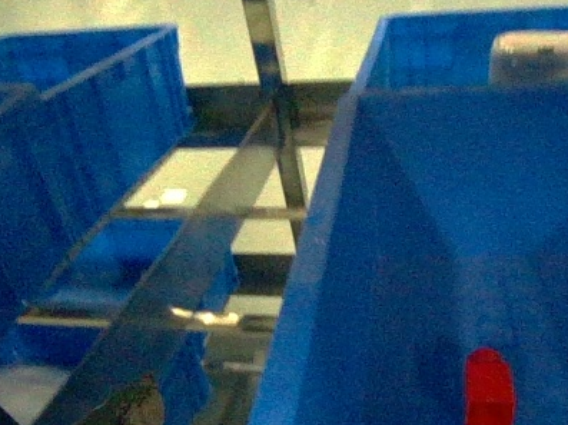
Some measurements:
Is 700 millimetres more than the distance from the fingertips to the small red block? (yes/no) Yes
